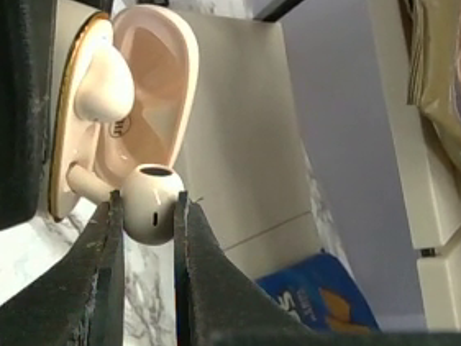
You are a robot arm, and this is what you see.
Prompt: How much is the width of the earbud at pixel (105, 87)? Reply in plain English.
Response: A grasp on the earbud at pixel (105, 87) requires a jaw opening of about 11 mm.

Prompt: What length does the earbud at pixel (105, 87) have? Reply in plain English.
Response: At full length, the earbud at pixel (105, 87) measures close to 16 mm.

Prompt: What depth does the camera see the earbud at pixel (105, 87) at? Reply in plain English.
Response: The estimated depth of the earbud at pixel (105, 87) from the camera is 131 mm.

